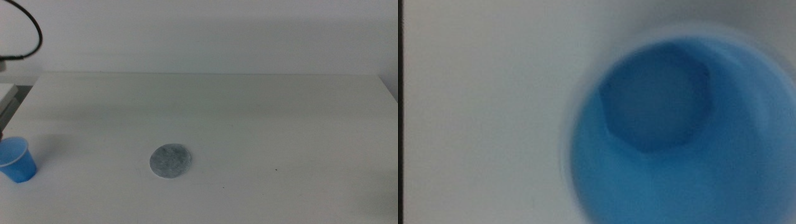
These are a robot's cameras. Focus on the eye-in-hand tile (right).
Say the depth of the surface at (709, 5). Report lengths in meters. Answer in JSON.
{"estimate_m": 0.23}
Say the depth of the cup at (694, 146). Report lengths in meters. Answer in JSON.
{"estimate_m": 0.23}
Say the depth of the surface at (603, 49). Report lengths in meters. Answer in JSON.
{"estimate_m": 0.23}
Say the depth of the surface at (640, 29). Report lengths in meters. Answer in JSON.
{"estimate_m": 0.23}
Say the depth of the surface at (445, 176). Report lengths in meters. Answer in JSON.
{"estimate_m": 0.24}
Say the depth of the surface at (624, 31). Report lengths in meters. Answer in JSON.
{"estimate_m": 0.23}
